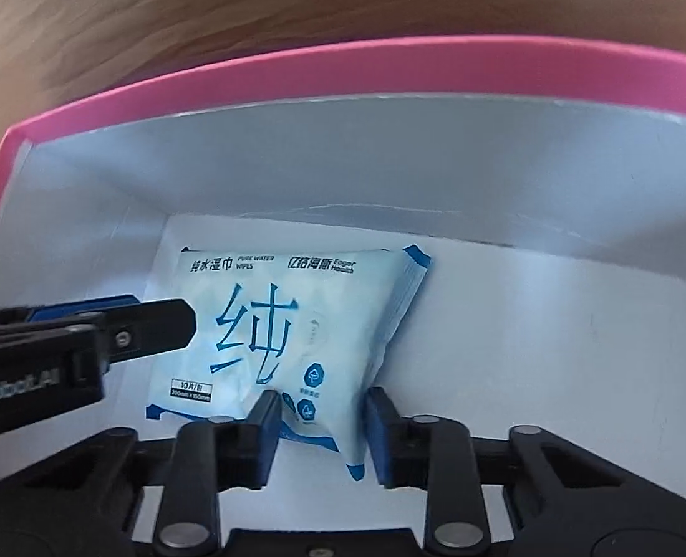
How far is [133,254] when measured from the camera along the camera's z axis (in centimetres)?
23.2

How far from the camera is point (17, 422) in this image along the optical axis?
0.077 meters

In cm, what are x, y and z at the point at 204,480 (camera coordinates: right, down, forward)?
(-2.3, 3.3, 6.9)

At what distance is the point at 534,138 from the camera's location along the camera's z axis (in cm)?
8.8

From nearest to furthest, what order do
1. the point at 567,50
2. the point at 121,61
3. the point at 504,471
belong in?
the point at 567,50 → the point at 504,471 → the point at 121,61

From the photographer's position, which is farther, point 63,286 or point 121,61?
point 63,286

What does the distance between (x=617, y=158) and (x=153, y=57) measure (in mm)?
140

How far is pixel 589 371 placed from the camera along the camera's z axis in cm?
14.0

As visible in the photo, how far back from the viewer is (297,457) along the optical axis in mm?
177

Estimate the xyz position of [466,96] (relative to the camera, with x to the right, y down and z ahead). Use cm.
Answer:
(2.4, -3.5, 8.2)

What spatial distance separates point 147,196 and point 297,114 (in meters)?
0.140

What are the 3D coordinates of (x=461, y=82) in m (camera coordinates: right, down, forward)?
(0.022, -0.036, 0.079)

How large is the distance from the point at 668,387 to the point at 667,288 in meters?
0.034

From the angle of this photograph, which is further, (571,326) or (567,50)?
(571,326)

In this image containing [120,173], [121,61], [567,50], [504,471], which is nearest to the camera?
[567,50]

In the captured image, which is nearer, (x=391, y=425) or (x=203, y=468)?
(x=203, y=468)

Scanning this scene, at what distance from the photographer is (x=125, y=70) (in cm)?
14.4

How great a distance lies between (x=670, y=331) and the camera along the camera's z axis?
0.130m

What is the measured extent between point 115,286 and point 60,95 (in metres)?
0.105

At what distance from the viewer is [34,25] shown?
0.439 ft

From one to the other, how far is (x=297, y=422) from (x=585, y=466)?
0.093 metres

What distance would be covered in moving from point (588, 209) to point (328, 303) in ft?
0.273

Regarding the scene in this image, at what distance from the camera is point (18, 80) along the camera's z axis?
0.536 ft
